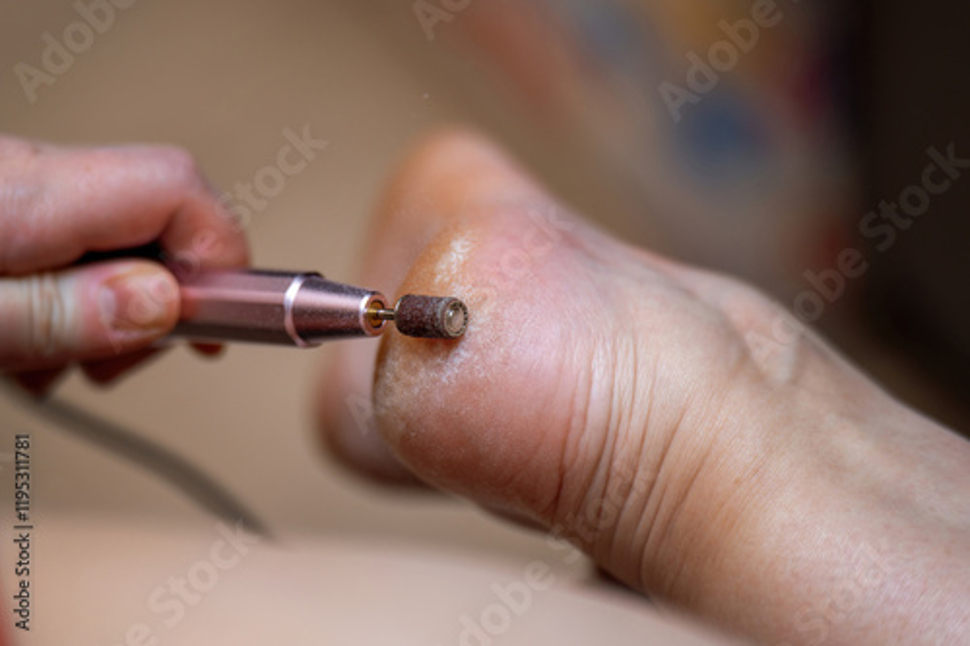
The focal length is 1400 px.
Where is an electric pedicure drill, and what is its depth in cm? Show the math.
Location: (293, 305)
Edges: (80, 262), (464, 324)
Size in the image = sqrt((464 - 80)**2 + (324 - 262)**2) = 389 px
Real size ~ 7.5 cm
Distance from the camera = focal length * real size / size in the image = 1400 * 7.5 / 389 = 27.0 cm
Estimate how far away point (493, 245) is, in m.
0.273
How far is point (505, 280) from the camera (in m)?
0.268
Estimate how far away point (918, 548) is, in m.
0.266
